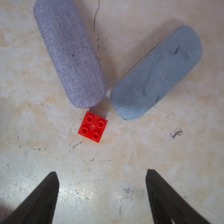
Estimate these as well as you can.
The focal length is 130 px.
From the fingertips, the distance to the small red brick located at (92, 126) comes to 8 cm.
